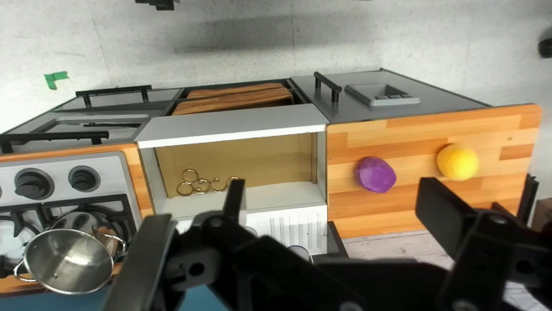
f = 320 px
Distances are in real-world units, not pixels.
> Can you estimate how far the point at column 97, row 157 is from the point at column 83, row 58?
Estimated: 64.9 centimeters.
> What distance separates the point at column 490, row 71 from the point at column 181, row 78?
It comes to 110.5 centimeters.
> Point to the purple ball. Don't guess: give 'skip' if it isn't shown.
column 376, row 175
